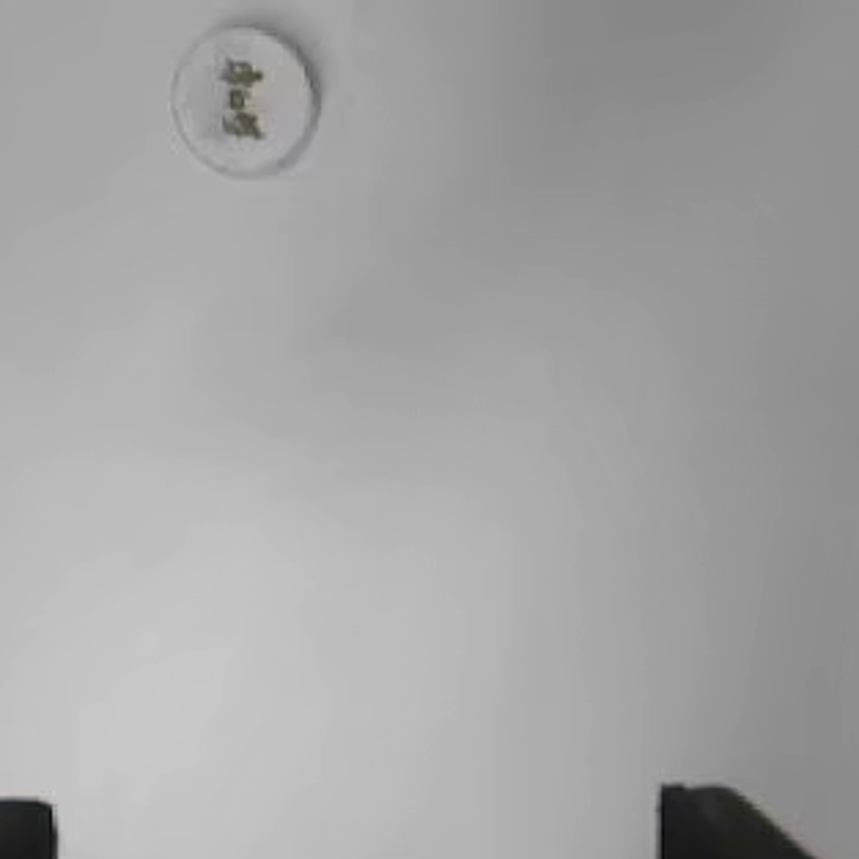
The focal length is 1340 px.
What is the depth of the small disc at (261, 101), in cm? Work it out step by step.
True size: about 3.0 cm
Endpoints: (174, 101), (316, 101)
Size in pixels = 316 - 174 = 142 px
Distance = focal length * true size / size in pixels = 1340 * 3.0 / 142 = 28.3 cm
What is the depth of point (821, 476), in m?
0.297
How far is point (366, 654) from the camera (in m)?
0.314
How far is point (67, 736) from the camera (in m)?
0.323
